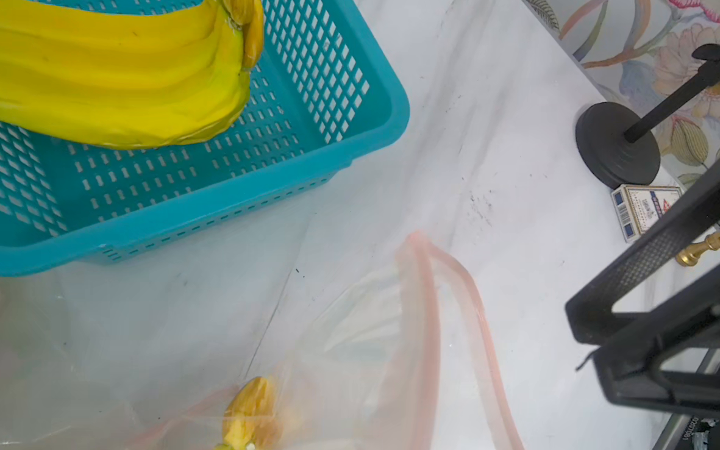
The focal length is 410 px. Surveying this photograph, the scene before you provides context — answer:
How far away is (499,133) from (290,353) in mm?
314

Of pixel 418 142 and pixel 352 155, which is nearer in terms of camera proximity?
pixel 352 155

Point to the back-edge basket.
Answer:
(172, 235)

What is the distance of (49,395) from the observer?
0.27 metres

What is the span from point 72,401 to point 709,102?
0.72m

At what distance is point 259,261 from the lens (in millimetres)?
336

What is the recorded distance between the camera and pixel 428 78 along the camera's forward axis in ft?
1.51

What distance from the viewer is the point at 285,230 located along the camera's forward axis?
352 millimetres

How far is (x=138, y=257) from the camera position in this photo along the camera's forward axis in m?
0.32

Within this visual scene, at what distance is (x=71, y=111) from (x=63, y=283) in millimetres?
112

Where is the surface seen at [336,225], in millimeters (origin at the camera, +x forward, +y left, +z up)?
(364, 19, -2)

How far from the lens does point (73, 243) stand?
0.21m

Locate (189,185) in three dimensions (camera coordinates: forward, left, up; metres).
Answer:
(0.344, 0.133, 0.028)

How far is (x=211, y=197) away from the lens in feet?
0.78

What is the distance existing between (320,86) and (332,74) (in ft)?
0.07

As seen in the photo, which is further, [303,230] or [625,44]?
[625,44]

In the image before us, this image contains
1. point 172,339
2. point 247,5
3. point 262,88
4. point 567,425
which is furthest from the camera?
point 262,88

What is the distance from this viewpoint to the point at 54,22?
0.29m
